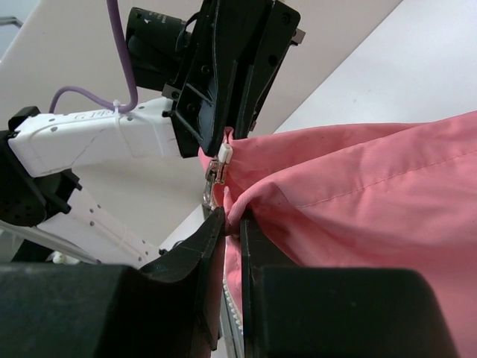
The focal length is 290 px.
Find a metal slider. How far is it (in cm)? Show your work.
Pixel: (216, 174)
Edge pixels: (205, 173), (225, 178)
Size in pixels = sqrt((225 - 205)^2 + (178 - 173)^2) = 21 px
Actual size ≈ 1.1 cm
Distance from the camera = focal length * actual size / size in pixels = 290 * 1.1 / 21 = 15.2 cm
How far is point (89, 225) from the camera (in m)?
0.421
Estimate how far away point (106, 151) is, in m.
0.335
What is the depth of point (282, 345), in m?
0.030
